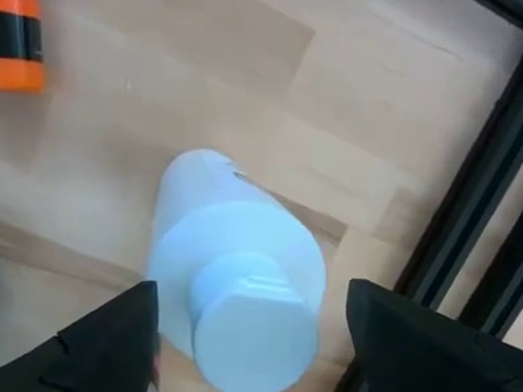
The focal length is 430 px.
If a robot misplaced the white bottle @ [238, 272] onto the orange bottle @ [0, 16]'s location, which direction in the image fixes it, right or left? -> right
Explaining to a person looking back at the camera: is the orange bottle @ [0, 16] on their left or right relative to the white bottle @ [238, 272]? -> right
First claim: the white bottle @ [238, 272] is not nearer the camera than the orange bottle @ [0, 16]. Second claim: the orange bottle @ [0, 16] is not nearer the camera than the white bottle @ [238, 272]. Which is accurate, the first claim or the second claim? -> the second claim
